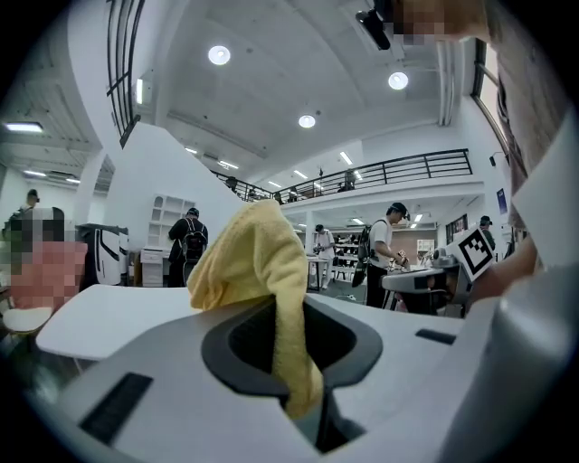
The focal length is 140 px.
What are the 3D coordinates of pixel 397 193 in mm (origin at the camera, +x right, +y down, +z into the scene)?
(3076, -981, 3189)

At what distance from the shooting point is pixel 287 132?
5.450 m

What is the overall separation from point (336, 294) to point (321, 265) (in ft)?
2.646

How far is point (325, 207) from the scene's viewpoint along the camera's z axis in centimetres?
475.6

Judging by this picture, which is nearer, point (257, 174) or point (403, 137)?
point (403, 137)

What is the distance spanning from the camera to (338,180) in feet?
16.557

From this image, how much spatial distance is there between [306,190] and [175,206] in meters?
4.882

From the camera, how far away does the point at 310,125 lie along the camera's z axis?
385.3cm

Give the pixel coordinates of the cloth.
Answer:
(263, 270)

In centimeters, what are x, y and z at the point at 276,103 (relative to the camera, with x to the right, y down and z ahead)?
(-45.1, -470.9, 404.8)

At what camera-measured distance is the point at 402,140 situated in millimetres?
3329

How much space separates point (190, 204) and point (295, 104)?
4.967 metres

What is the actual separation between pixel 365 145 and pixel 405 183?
2.364 metres

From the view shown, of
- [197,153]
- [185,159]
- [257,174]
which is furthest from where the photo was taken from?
[257,174]

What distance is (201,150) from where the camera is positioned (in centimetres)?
641.3

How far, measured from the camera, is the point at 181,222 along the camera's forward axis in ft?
5.844

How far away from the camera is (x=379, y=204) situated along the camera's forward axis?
12.273 ft

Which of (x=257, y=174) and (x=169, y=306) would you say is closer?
(x=169, y=306)
